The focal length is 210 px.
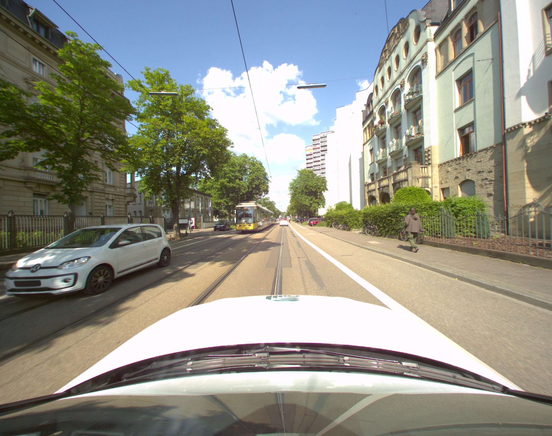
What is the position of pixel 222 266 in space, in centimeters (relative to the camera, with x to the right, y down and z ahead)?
(-187, 160, 677)

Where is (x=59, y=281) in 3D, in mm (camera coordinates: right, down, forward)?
(-4203, 1226, 3943)

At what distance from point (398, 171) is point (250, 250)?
15.4 m

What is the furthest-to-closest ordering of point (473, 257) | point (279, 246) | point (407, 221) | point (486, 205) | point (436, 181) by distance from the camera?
point (436, 181) → point (486, 205) → point (279, 246) → point (407, 221) → point (473, 257)

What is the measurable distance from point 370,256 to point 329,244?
3.87m

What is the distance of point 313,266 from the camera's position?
6370 millimetres

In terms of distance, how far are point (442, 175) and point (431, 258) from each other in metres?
13.0

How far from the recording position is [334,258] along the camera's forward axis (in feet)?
24.8

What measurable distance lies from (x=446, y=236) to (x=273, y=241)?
9176 mm

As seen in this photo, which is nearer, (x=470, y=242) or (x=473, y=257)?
(x=473, y=257)

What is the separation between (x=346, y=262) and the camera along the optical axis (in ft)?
22.8

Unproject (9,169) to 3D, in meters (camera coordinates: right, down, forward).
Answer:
(-19.37, -3.34, 14.79)

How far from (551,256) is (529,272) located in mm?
1269

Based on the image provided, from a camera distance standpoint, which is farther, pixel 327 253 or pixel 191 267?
pixel 327 253

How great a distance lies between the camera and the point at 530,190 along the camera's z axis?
10.4 metres

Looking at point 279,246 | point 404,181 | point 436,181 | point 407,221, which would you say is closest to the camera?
point 407,221

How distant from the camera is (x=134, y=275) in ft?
19.7

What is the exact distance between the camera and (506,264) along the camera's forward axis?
220 inches

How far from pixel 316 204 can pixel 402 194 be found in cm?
3446

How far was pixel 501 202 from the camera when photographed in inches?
463

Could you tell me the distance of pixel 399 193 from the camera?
13327mm

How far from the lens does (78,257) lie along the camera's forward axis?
14.0 feet

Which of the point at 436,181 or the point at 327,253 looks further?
the point at 436,181
